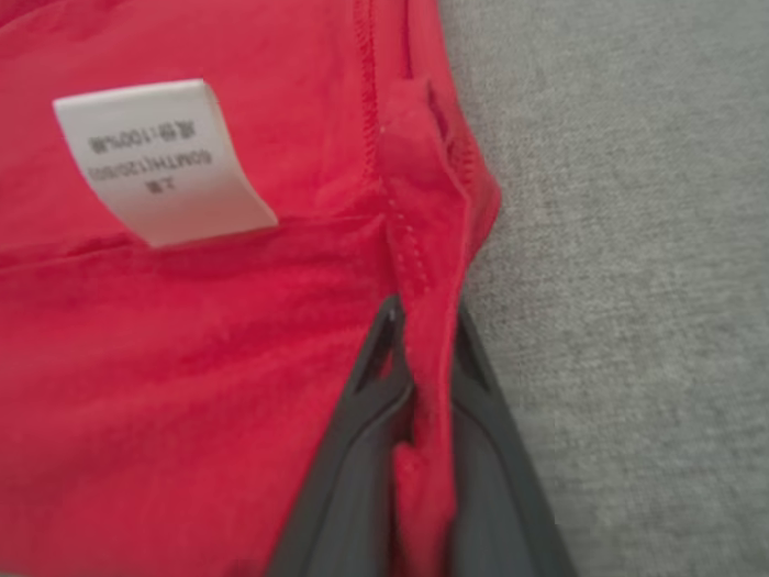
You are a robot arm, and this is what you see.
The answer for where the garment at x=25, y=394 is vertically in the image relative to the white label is down.
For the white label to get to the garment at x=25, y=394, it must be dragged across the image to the left.
